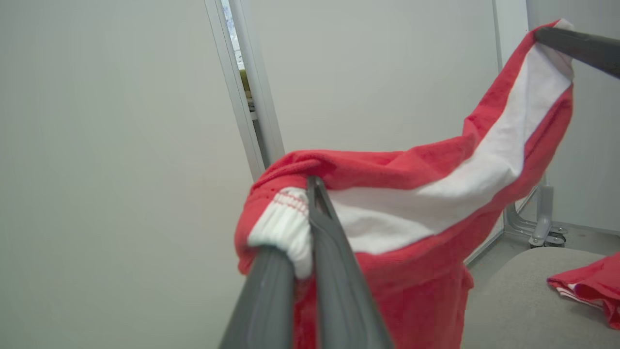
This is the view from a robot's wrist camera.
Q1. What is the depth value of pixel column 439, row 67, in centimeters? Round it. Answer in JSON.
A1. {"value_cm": 71}

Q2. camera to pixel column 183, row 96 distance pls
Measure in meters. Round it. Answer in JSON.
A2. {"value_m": 0.40}

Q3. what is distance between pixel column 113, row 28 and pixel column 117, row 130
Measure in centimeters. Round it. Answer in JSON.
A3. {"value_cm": 16}

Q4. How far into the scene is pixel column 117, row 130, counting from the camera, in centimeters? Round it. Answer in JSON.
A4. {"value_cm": 36}

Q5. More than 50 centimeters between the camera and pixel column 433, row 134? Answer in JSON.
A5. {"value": true}

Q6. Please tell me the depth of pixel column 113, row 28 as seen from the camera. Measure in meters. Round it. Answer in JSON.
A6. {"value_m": 0.34}

